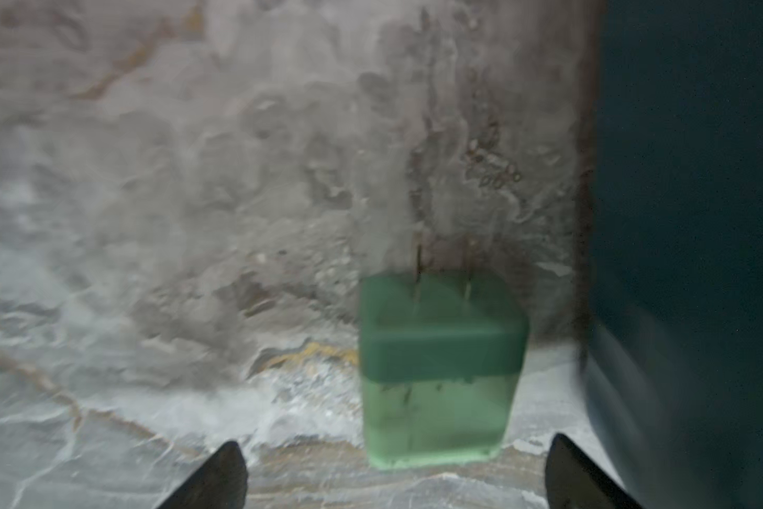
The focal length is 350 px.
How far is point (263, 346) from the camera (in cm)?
10.5
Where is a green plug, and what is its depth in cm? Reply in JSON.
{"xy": [437, 366], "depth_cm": 8.2}
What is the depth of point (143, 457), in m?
0.119
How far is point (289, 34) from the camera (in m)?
0.074
